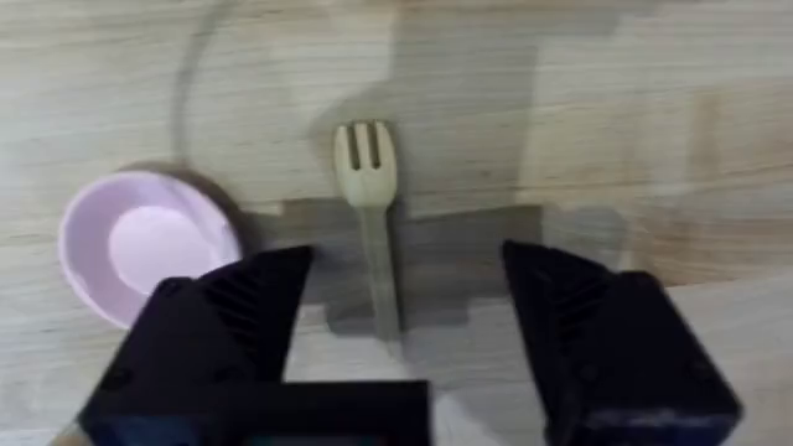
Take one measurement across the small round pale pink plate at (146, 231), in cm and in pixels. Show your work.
True size ≈ 7.2 cm
Edges: (69, 280), (206, 195)
Apparent size = √((206 - 69)² + (280 - 195)²) = 161 px
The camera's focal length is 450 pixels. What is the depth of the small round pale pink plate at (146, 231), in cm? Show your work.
Depth = focal length · true size / apparent size = 450 · 7.2 / 161 = 20.1 cm
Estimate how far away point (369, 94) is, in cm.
18.3
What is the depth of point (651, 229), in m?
0.203
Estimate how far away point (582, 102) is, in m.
0.185
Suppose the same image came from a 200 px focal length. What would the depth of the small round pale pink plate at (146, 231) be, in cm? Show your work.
Depth = focal length · true size / apparent size = 200 · 7.2 / 161 = 8.9 cm
